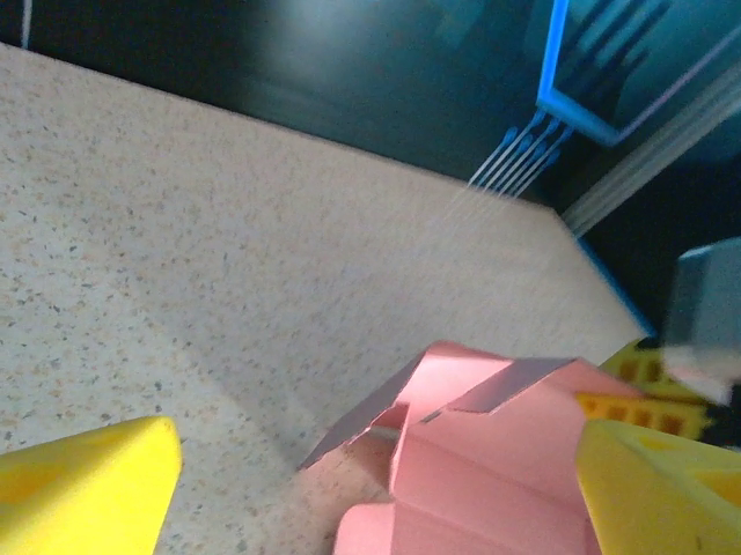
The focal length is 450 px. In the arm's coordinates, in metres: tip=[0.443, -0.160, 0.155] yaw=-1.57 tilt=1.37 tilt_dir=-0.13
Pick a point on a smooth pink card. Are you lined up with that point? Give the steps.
Smooth pink card: at (485, 463)
Where the gripper would land if it went straight down: below the picture
Error right in the picture ~ 0.174 m
Error up in the picture ~ 0.100 m
Picture right, in the arm's axes = (cos(yaw), sin(yaw)) = (cos(-1.57), sin(-1.57)) = (0.001, -1.000)
Picture up, in the arm's axes = (-sin(yaw), cos(yaw)) = (1.000, 0.001)
Move = error right * picture right + error up * picture up = 0.174 * (0.001, -1.000) + 0.100 * (1.000, 0.001) = (0.100, -0.174) m
New position = tip + move = (0.443, -0.160) + (0.100, -0.174) = (0.543, -0.334) m
Distance to move = sqrt(0.100**2 + (-0.174)**2) = 0.201 m
Lined up (within 0.02 m)? 0.201 >= 0.02, so no
